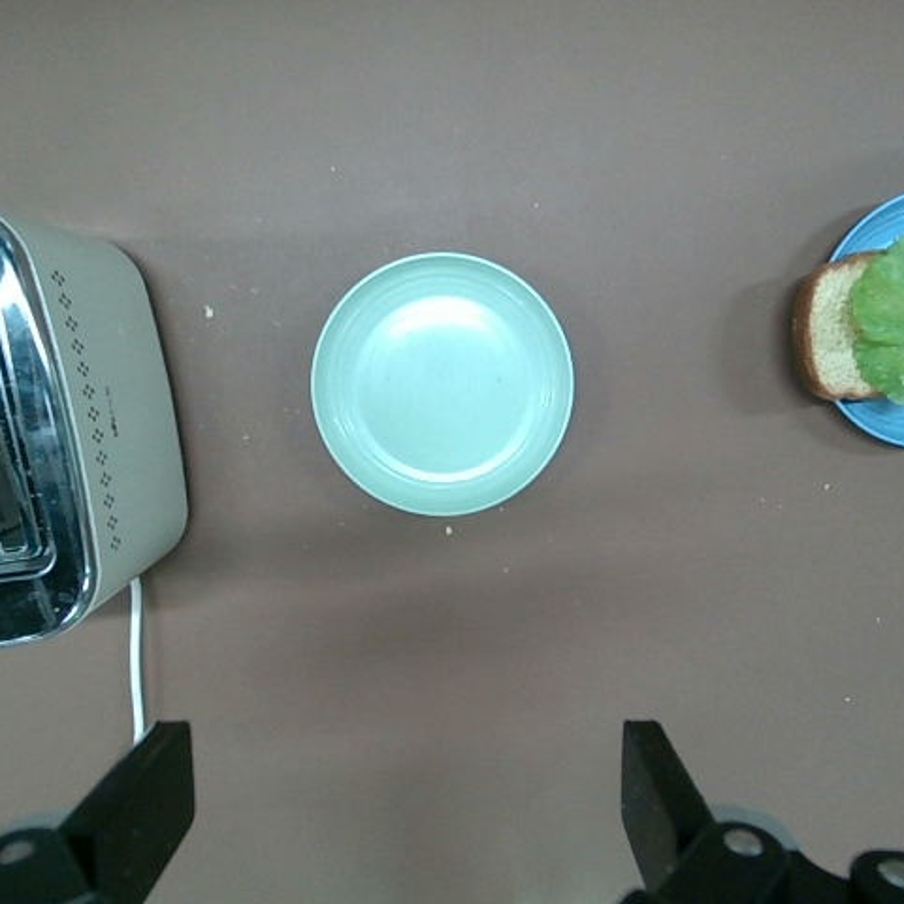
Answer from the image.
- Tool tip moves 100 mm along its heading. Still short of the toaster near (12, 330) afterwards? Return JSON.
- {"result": true}
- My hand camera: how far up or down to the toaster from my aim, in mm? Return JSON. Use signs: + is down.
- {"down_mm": -111}
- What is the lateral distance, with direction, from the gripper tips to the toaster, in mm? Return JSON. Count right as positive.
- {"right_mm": -226}
